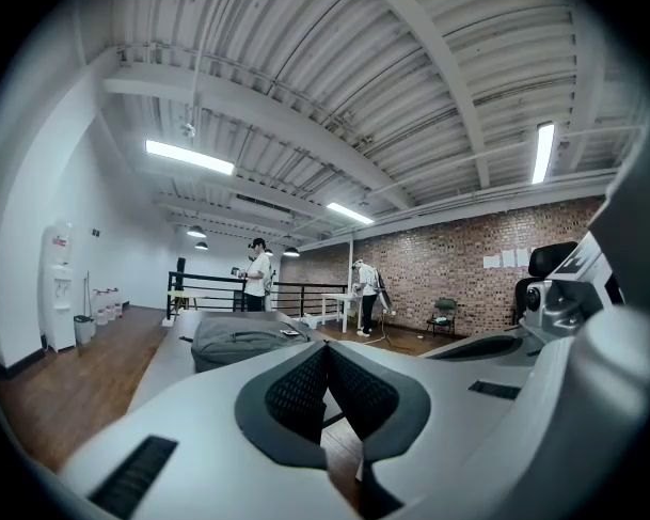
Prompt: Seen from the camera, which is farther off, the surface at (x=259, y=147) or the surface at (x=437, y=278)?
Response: The surface at (x=437, y=278).

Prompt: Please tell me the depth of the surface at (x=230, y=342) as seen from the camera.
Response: 0.44 m.

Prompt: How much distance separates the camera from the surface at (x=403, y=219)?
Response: 3.84 m.

